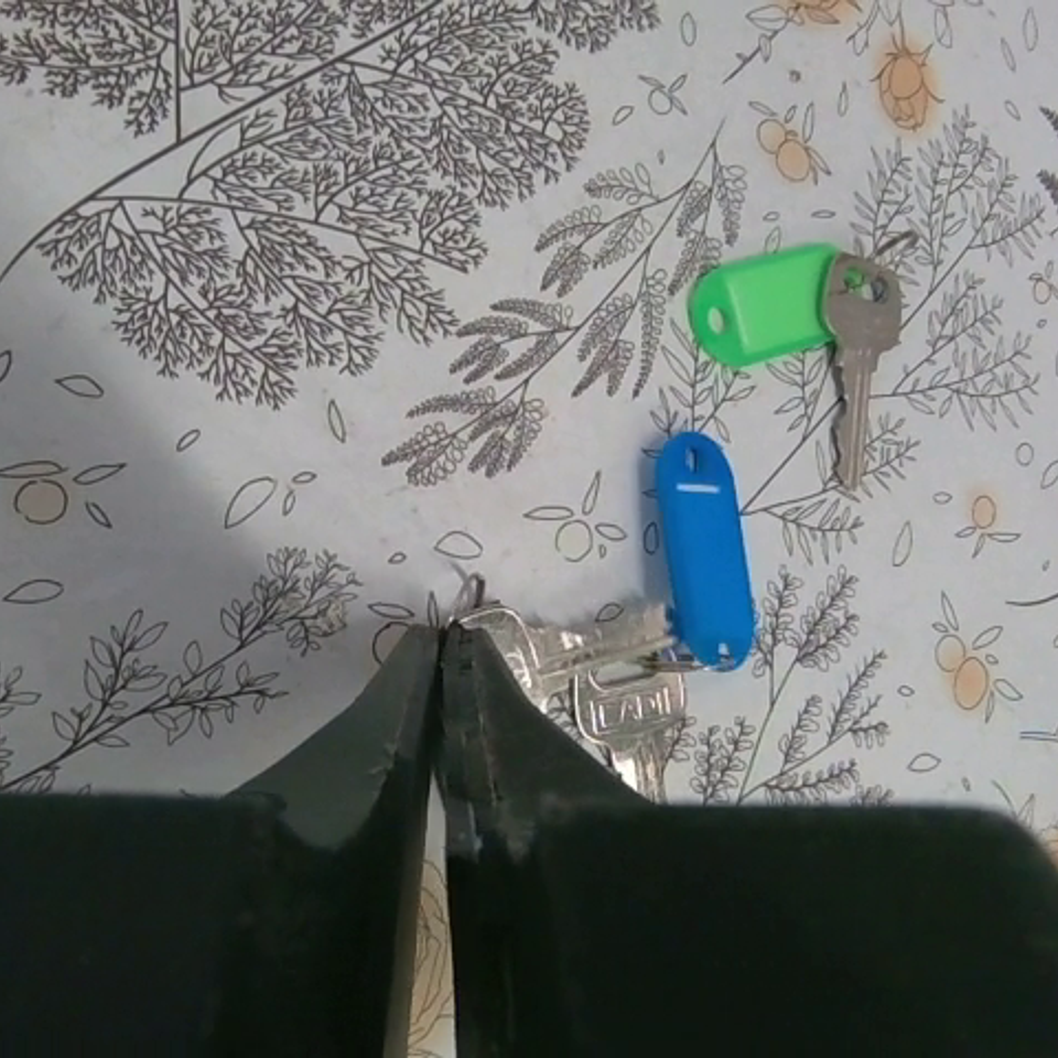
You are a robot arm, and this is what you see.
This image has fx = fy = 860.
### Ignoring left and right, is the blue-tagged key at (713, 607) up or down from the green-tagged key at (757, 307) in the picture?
down

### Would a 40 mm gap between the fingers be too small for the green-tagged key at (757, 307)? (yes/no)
No

